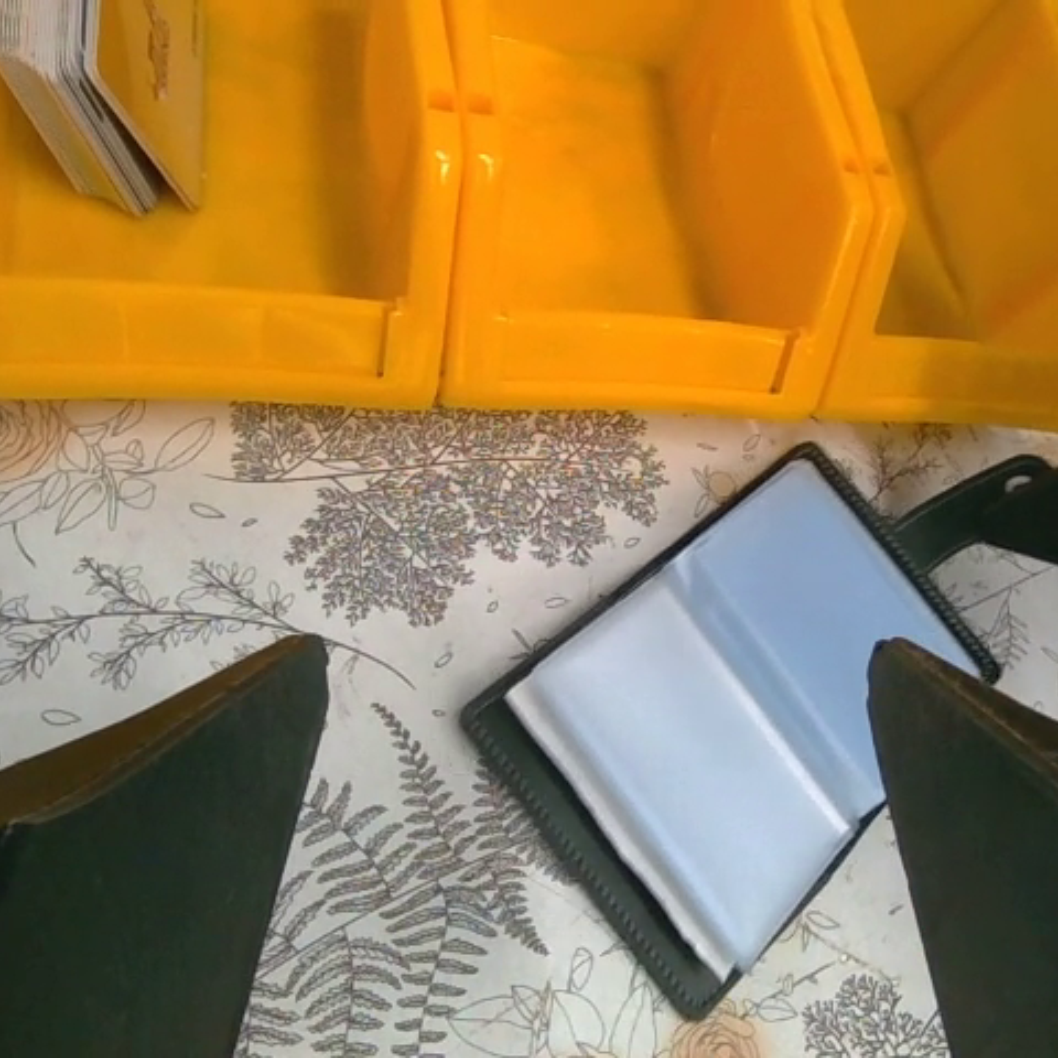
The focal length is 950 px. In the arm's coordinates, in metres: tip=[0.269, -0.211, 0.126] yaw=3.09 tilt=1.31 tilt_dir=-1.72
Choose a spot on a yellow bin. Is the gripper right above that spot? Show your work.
Yellow bin: pixel (261, 298)
Where the gripper would land: (446, 783)
Error right in the image ≈ -0.065 m
Error up in the image ≈ 0.106 m
Image right, in the arm's axes = (cos(yaw), sin(yaw)) = (cos(3.09), sin(3.09)) = (-0.999, 0.052)
Image up, in the arm's axes = (-sin(yaw), cos(yaw)) = (-0.052, -0.999)
Move = error right * image right + error up * image up = -0.065 * (-0.999, 0.052) + 0.106 * (-0.052, -0.999) = (0.059, -0.109) m
Goal = tip + move = (0.269, -0.211) + (0.059, -0.109) = (0.328, -0.320) m
Length of the move = sqrt(0.059^2 + (-0.109)^2) = 0.124 m
Lined up (within 0.02 m)? 0.124 >= 0.02, so no
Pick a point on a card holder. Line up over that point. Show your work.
Card holder: pixel (514, 754)
Where the gripper would land: (446, 783)
Error right in the image ≈ 0.017 m
Error up in the image ≈ 0.007 m
Image right, in the arm's axes = (cos(yaw), sin(yaw)) = (cos(3.09), sin(3.09)) = (-0.999, 0.052)
Image up, in the arm's axes = (-sin(yaw), cos(yaw)) = (-0.052, -0.999)
Move = error right * image right + error up * image up = 0.017 * (-0.999, 0.052) + 0.007 * (-0.052, -0.999) = (-0.017, -0.006) m
Goal = tip + move = (0.269, -0.211) + (-0.017, -0.006) = (0.252, -0.217) m
Length of the move = sqrt((-0.017)^2 + (-0.006)^2) = 0.018 m
Lined up to begin with (within 0.02 m)? 0.018 < 0.02, so yes
